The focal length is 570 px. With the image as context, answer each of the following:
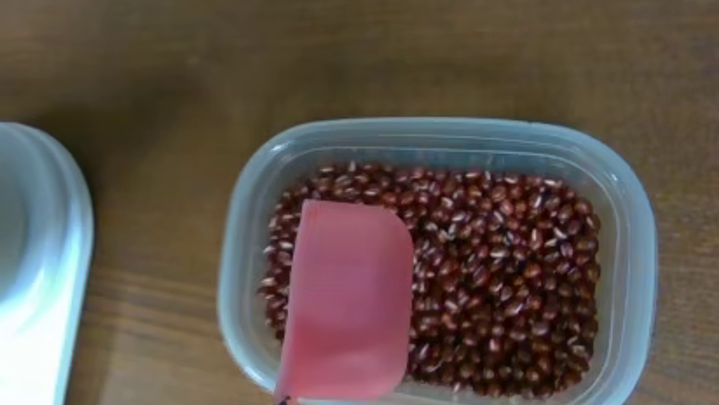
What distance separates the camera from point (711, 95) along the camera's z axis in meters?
0.277

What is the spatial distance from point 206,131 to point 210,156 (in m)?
0.016

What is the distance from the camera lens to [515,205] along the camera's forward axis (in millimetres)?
244

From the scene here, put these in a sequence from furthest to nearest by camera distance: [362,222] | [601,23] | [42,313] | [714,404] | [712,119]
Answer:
1. [42,313]
2. [601,23]
3. [712,119]
4. [714,404]
5. [362,222]

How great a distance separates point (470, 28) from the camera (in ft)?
1.018

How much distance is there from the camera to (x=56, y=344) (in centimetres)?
31.3

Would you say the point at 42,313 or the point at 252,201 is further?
the point at 42,313

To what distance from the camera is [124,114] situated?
35.6 centimetres

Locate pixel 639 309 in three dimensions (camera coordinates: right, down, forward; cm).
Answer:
(9.2, 3.6, 19.8)

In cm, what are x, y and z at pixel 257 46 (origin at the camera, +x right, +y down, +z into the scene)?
(-6.2, -9.4, 34.1)

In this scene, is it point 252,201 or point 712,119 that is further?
point 712,119

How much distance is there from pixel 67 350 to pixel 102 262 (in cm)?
5.7

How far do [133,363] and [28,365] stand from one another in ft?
0.208

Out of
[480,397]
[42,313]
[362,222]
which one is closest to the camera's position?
[362,222]

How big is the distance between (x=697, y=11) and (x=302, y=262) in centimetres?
26.1

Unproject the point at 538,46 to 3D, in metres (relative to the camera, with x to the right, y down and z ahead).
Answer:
(0.088, -0.078, 0.300)

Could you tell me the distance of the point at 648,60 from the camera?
0.939 ft

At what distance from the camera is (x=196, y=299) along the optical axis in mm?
320

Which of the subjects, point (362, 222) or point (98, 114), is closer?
point (362, 222)

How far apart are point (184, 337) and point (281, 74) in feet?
0.540

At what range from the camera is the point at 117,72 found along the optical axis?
1.195ft

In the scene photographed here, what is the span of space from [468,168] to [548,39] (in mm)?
98

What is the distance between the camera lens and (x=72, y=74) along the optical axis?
0.374m
